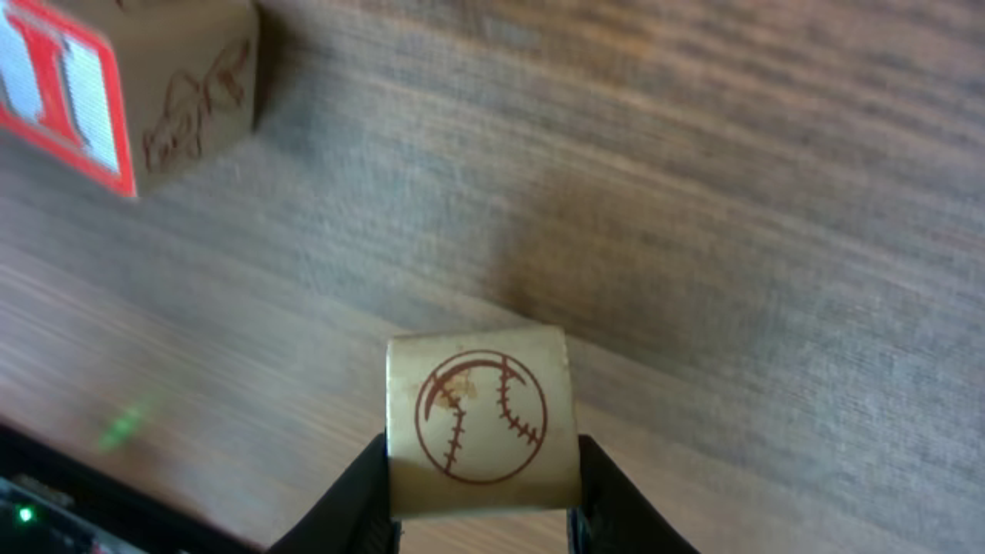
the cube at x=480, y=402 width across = 3.1 cm
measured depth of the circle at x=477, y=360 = 8.5 cm
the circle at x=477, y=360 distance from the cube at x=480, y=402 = 0.7 cm
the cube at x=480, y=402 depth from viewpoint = 8.3 cm
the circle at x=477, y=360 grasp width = 2.2 cm
